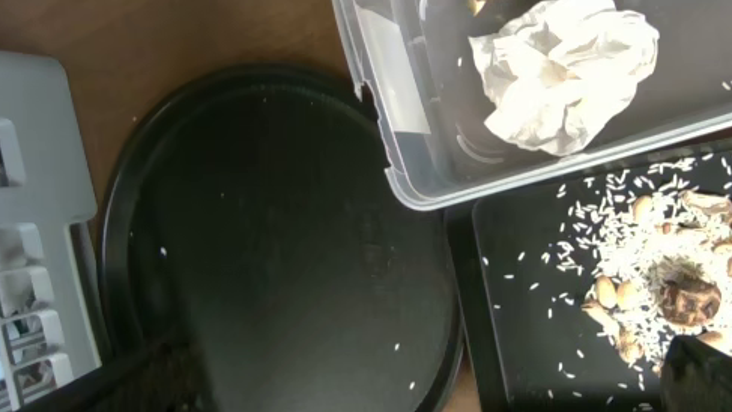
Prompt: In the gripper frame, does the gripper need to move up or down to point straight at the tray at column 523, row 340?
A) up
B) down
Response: B

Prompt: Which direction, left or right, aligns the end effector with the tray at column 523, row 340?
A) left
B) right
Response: B

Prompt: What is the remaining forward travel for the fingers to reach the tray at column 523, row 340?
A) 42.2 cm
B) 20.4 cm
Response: B

